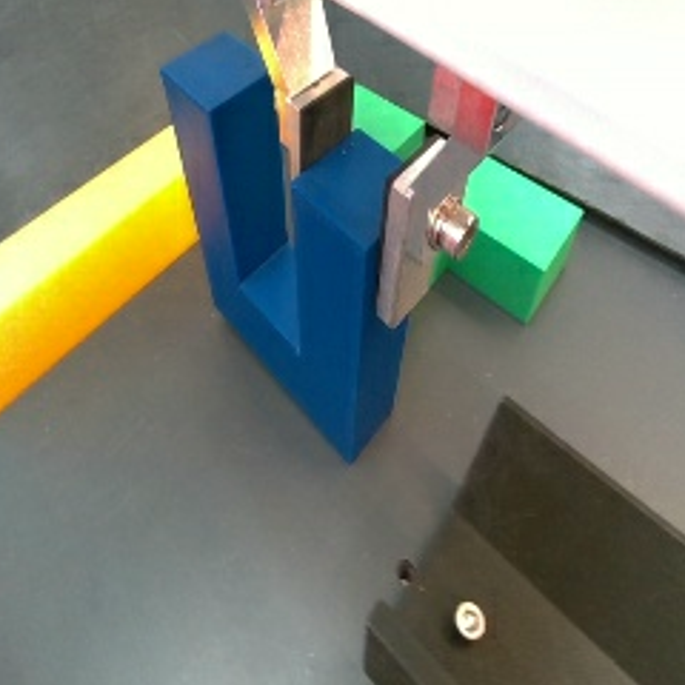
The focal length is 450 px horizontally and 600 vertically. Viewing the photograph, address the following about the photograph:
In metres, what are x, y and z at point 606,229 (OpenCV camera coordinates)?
(0.158, -0.051, 0.271)

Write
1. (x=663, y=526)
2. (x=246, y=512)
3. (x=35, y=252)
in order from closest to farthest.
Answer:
(x=663, y=526) → (x=246, y=512) → (x=35, y=252)

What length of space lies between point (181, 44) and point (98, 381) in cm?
21.1

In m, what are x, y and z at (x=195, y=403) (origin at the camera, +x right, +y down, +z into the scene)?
(-0.072, 0.022, 0.215)

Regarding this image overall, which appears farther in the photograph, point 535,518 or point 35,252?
point 35,252

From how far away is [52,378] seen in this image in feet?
0.733

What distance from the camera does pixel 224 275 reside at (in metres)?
0.220

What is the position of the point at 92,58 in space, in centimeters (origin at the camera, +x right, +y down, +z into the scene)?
(-16.8, -14.4, 29.4)

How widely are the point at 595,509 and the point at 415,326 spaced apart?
107mm

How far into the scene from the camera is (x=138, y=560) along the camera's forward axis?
17.8 centimetres

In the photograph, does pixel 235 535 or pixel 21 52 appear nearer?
pixel 235 535

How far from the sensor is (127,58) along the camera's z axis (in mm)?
306

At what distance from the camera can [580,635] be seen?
0.158 m

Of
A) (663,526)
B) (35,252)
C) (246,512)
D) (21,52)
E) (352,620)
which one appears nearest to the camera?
(663,526)

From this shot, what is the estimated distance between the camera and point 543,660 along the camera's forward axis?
0.155 meters

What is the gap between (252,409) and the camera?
0.213 metres

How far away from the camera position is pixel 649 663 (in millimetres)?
149

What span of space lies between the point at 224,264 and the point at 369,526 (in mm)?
113

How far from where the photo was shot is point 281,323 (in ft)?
0.664

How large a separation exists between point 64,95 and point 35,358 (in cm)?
14.5

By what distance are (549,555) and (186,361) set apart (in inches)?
6.91

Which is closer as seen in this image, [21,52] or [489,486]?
[489,486]

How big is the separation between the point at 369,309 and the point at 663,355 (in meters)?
0.170
